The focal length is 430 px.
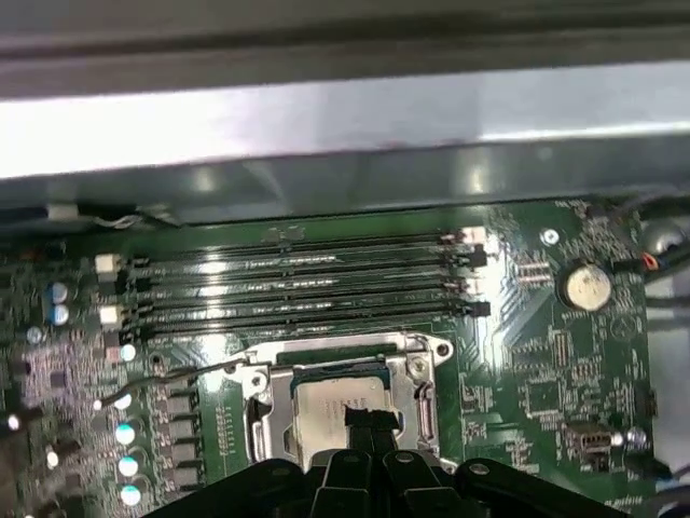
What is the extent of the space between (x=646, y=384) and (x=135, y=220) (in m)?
0.237

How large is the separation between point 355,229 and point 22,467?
179mm

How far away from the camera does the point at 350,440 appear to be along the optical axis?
0.474 feet

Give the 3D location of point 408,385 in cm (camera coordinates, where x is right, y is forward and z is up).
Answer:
(2.8, 18.6, -5.2)

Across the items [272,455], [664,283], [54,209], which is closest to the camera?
[54,209]

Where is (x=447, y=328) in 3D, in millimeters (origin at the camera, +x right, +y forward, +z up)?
(47, 192, -28)

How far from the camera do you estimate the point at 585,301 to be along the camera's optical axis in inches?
7.40

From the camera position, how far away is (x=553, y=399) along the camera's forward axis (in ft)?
0.639

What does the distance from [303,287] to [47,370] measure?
0.388ft

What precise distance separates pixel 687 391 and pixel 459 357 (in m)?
0.123

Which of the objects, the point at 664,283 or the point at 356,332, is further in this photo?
the point at 664,283

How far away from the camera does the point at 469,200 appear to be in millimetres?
181

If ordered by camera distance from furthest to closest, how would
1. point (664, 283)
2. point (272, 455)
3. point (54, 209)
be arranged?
point (664, 283) > point (272, 455) > point (54, 209)

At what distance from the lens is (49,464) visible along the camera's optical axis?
18.4 cm

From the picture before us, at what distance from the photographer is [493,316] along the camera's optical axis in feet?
0.632

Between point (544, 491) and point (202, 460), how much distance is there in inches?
5.79

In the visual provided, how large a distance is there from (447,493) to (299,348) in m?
0.104

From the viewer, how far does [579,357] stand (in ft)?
0.639

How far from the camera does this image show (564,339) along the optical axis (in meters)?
0.194

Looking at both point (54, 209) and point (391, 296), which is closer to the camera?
point (54, 209)

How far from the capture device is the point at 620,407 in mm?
196

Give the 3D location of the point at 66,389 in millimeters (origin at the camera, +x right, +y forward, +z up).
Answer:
(-122, 186, -54)
